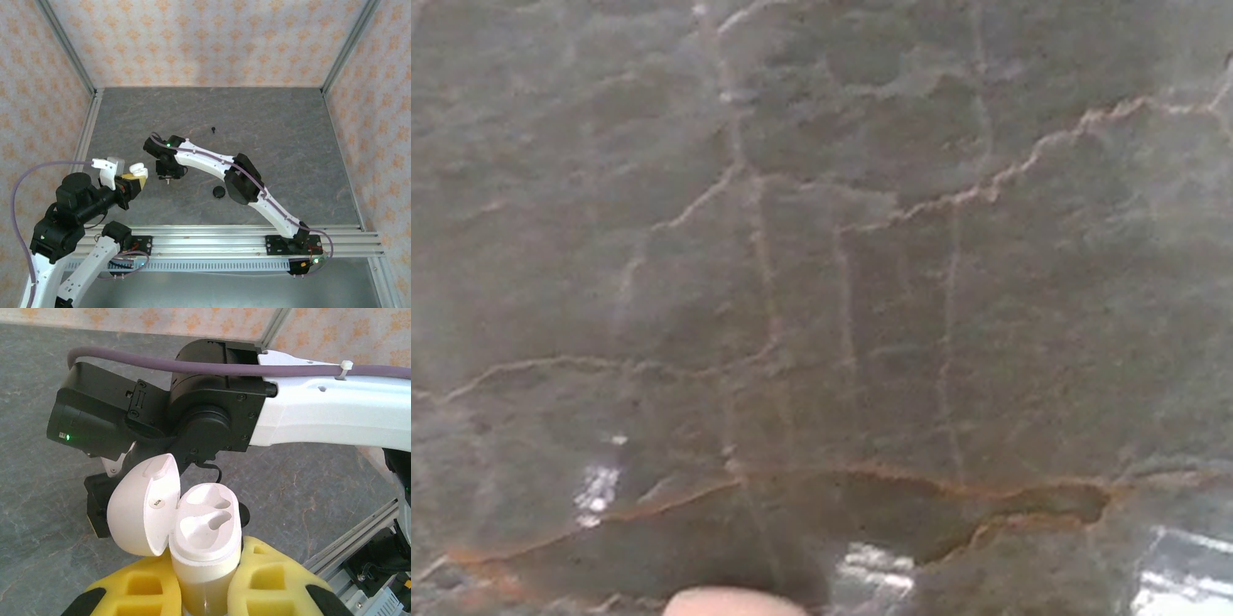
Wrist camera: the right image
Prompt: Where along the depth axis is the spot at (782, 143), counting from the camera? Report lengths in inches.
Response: 3.5 in.

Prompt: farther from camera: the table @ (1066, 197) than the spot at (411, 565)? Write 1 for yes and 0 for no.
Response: 0

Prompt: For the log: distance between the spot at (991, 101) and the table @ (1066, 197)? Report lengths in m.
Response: 0.011 m.

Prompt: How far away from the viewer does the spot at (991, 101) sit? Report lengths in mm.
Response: 86 mm.

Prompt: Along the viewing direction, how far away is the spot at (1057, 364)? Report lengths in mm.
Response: 92 mm.

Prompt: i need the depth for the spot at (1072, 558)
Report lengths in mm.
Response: 97 mm.

